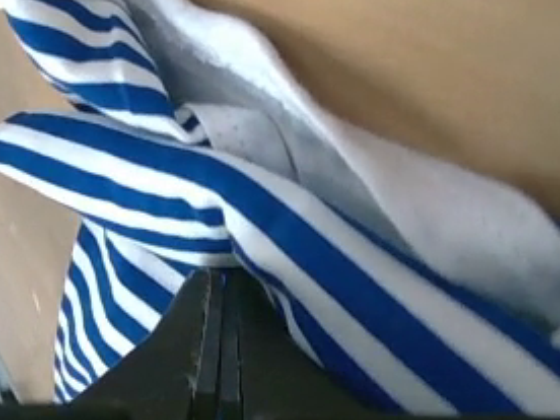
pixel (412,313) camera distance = 0.09m.
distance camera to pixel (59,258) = 0.32m.
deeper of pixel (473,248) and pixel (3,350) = Pixel (3,350).
